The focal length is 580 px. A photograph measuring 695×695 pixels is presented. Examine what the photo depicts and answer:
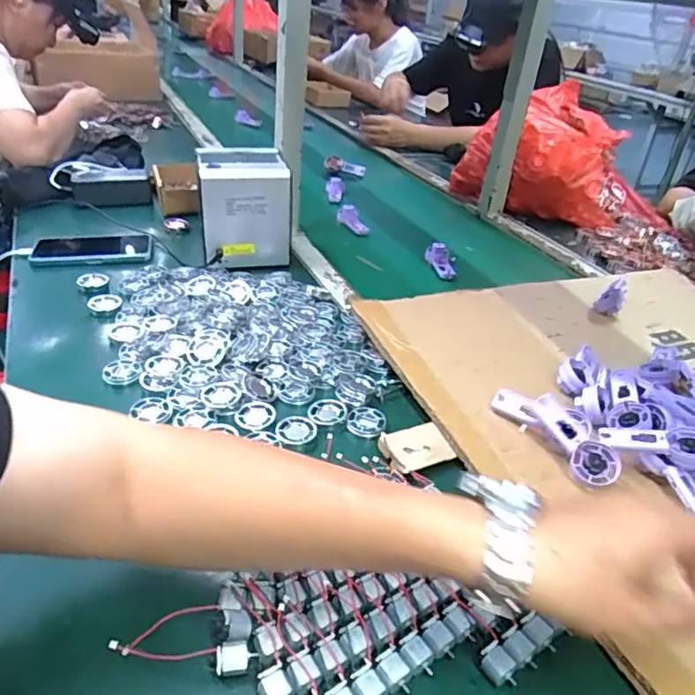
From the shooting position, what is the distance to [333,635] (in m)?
0.389

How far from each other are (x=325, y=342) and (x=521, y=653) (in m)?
0.391

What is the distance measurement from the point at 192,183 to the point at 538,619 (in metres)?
0.937

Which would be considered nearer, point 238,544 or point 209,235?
point 238,544

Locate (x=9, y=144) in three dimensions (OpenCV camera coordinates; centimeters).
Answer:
(-68.2, -41.0, 117.5)

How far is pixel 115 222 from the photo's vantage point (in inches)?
38.40

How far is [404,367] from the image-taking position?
0.632m

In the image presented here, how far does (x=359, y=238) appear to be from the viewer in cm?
106.0

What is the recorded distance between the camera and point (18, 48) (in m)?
1.304

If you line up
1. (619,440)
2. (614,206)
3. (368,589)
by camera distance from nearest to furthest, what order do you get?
1. (368,589)
2. (619,440)
3. (614,206)

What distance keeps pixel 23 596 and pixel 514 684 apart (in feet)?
1.094

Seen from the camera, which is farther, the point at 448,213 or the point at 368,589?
the point at 448,213

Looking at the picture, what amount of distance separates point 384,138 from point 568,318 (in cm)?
99.0

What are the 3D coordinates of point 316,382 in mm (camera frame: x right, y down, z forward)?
(-34, 38, 628)

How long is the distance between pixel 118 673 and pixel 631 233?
1105 mm

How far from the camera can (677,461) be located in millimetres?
515

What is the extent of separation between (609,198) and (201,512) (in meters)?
1.189

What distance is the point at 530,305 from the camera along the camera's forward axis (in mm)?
776

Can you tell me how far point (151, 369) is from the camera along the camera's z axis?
0.625 meters

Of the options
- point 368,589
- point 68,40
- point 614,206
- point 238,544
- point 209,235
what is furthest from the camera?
point 68,40

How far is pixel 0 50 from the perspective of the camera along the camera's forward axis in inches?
47.07

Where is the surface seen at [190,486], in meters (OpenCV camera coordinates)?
(-0.095, 0.084, 0.351)

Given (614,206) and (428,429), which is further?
(614,206)
